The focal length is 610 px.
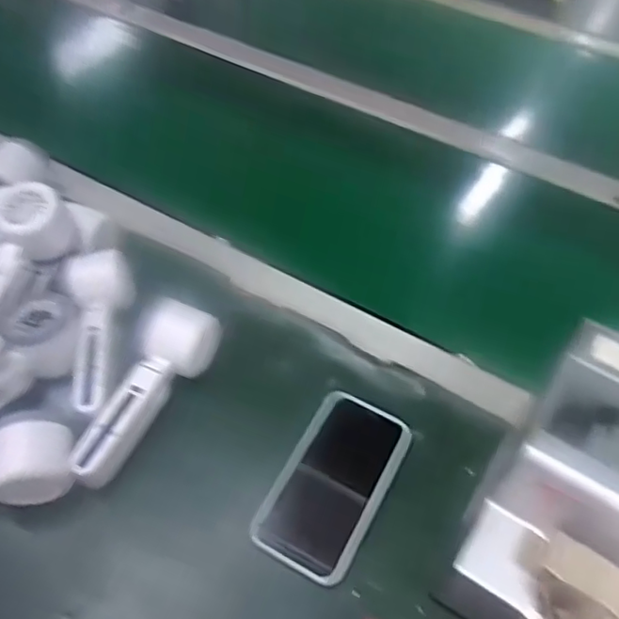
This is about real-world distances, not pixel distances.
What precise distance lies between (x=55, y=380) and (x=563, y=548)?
39.0 centimetres

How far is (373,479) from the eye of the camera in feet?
1.570

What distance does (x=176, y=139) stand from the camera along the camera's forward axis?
3.315 ft

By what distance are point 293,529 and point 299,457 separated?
55 millimetres

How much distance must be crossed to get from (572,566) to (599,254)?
59.5 centimetres

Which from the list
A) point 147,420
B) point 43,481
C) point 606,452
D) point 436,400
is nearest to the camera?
point 606,452

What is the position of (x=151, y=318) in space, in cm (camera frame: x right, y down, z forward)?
(-12.7, 0.7, 49.1)

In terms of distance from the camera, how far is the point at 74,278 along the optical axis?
1.716ft

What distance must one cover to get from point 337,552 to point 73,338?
0.872 ft

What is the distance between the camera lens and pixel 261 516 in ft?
1.492

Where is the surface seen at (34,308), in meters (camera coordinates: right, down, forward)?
(-0.226, -0.001, 0.501)

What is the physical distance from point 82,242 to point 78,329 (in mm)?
102

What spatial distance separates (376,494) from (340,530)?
40 mm

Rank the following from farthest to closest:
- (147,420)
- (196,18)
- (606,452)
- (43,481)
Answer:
(196,18) > (147,420) > (43,481) > (606,452)

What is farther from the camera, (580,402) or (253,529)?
(253,529)

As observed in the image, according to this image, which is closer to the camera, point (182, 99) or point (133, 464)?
point (133, 464)

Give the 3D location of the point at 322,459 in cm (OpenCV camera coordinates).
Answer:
(1.0, 11.9, 48.5)

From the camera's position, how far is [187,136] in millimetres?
1010

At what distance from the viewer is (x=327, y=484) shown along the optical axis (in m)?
0.474

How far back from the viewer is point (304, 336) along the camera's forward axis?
0.555 meters

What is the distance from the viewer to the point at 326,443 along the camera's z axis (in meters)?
0.491

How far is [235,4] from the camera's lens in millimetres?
1007

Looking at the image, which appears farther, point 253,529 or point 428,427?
point 428,427
